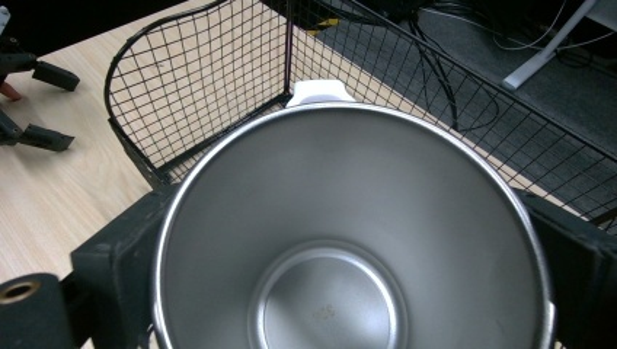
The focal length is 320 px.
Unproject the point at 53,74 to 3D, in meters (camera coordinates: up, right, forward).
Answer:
(0.117, -0.299, 0.368)

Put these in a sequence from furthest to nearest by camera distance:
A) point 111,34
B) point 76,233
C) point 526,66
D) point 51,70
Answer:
1. point 526,66
2. point 111,34
3. point 51,70
4. point 76,233

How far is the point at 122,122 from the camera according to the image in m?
0.377

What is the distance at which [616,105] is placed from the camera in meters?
1.403

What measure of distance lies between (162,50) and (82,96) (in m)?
0.124

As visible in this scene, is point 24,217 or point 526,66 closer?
point 24,217

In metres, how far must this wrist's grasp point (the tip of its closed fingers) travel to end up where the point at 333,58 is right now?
0.412

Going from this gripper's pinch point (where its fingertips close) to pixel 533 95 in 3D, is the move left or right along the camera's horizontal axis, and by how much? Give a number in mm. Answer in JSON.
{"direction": "right", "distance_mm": 994}

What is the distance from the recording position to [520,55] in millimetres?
1564

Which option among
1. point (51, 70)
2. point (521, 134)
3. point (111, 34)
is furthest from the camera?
point (521, 134)

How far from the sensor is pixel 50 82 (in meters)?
0.374

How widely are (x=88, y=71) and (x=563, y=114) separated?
5.508 ft

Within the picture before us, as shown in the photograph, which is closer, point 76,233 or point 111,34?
point 76,233

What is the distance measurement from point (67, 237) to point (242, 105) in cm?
23.5

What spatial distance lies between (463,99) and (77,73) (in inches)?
53.94

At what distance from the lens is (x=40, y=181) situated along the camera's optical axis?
1.071ft

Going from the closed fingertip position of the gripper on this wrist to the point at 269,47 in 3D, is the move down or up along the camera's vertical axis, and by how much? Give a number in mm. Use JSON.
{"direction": "up", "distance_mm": 187}

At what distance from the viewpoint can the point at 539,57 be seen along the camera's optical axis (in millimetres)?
1504

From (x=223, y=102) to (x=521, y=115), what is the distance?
1377 millimetres

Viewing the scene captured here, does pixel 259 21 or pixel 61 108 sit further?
pixel 259 21

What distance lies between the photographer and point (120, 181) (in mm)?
335

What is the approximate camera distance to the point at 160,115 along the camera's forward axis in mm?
387

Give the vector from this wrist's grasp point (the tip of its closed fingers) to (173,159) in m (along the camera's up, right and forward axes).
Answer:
(0.023, -0.157, 0.238)

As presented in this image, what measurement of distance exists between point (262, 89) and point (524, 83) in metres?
1.486

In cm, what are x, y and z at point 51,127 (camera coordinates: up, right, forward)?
(5.4, -29.7, 36.3)

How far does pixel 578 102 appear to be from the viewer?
1396mm

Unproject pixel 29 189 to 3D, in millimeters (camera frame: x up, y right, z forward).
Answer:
(-16, -284, 320)
